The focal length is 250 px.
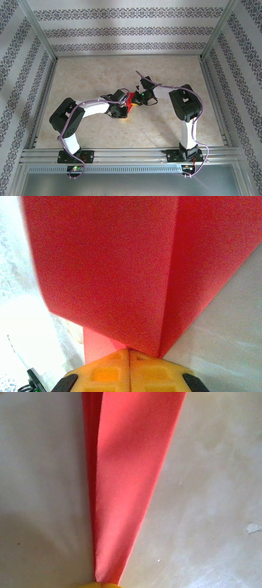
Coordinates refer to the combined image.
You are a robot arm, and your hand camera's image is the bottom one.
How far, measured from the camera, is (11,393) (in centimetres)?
6.2

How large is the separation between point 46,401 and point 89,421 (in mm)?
13

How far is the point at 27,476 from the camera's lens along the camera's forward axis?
0.07 meters

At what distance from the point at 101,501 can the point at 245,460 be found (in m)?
0.07

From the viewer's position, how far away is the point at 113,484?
8.1cm

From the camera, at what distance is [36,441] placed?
67 millimetres

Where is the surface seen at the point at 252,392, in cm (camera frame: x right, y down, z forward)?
(4.6, -3.7, 10.3)

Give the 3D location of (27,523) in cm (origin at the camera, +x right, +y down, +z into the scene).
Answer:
(-3.2, 1.0, 7.2)

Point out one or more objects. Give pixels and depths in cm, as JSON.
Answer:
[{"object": "paper", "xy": [135, 449], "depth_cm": 8.3}]

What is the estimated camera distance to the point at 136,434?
0.08 meters

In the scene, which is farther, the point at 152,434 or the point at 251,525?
the point at 251,525

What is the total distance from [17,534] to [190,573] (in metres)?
0.08

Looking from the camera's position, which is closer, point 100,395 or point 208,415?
point 100,395

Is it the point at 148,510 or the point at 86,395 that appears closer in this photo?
the point at 86,395

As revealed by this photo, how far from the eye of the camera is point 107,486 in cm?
8.1

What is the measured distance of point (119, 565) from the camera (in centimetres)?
9.2

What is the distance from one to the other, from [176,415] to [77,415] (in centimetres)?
3.5

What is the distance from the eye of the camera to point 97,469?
7.7cm
